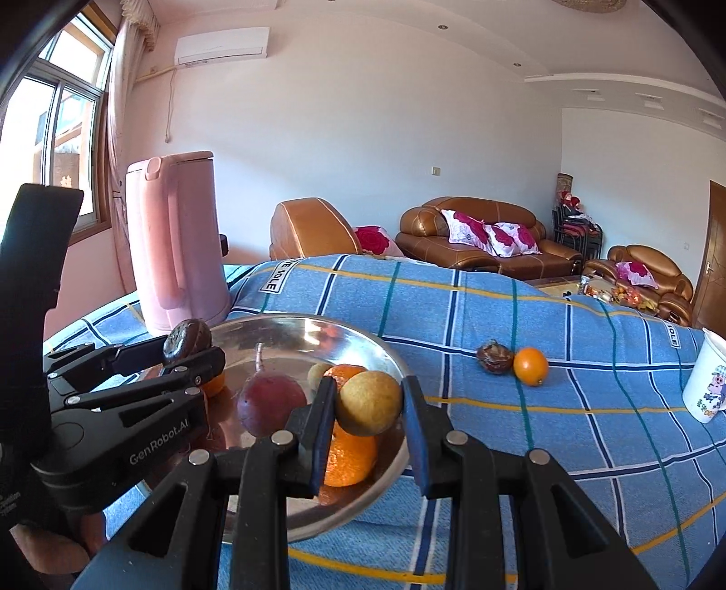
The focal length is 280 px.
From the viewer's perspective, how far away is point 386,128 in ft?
7.212

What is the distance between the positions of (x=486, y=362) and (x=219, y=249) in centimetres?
36.1

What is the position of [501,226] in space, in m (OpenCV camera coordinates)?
(1.406, -0.901, 2.570)

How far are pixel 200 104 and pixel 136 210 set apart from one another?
232.4 cm

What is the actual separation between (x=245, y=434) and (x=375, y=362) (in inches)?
4.97

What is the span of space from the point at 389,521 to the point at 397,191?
271.8 cm

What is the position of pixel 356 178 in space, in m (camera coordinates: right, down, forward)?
(-0.090, -1.211, 2.315)

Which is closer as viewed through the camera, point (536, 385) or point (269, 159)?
point (536, 385)

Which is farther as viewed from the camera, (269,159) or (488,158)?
(488,158)

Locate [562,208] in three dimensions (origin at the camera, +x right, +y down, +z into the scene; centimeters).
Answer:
(275.3, -145.5, 300.4)

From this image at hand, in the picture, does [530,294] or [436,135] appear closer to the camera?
[530,294]

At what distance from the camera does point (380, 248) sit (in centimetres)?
191.5

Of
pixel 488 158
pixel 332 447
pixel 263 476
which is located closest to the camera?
pixel 263 476

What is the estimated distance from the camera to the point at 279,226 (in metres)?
1.562

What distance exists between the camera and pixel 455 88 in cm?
220.3

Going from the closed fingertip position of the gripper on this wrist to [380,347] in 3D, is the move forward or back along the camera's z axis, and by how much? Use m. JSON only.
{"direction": "forward", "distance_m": 0.113}

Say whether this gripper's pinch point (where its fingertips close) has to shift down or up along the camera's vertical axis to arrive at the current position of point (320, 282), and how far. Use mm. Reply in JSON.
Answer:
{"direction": "up", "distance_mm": 75}

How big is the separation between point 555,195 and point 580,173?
622 millimetres

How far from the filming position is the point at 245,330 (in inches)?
10.85

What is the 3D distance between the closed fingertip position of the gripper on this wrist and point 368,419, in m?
0.024

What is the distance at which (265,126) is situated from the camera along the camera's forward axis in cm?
182.3

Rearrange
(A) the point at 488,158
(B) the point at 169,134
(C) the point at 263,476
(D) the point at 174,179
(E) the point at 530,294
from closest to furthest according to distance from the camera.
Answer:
(C) the point at 263,476 < (D) the point at 174,179 < (E) the point at 530,294 < (B) the point at 169,134 < (A) the point at 488,158

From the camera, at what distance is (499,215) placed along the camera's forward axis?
106.81 inches

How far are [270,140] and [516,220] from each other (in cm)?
272.5

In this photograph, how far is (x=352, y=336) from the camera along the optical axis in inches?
10.44

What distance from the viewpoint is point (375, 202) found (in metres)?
2.475

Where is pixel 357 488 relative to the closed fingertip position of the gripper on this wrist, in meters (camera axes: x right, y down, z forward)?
(-0.006, 0.072, 0.019)
